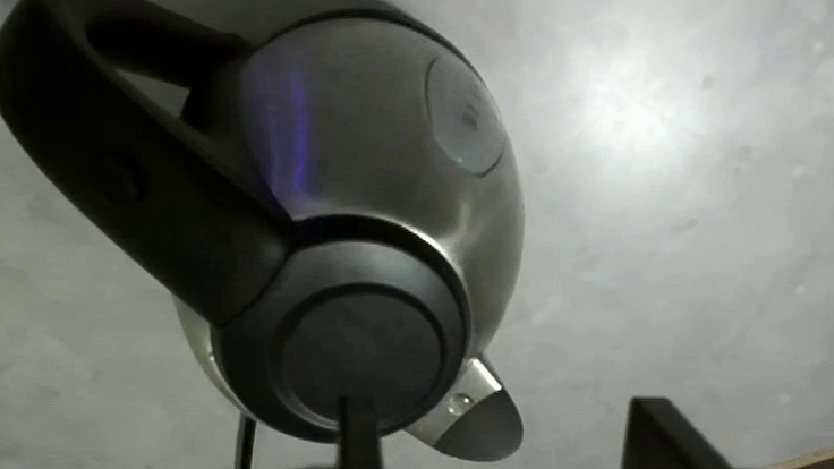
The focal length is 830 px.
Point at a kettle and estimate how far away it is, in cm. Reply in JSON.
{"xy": [315, 206], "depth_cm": 24.5}
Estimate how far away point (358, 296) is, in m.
0.242
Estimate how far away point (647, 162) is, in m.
0.446
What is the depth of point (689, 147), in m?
0.442
